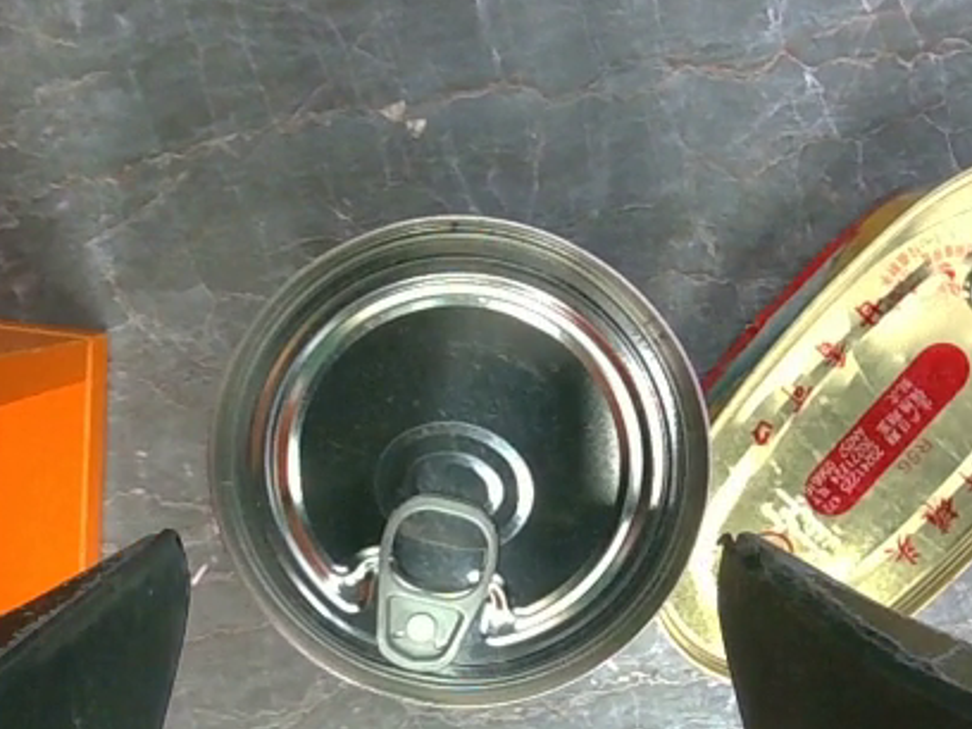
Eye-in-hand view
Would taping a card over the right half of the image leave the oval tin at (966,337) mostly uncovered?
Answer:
no
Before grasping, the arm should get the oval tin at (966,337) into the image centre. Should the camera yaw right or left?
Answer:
right
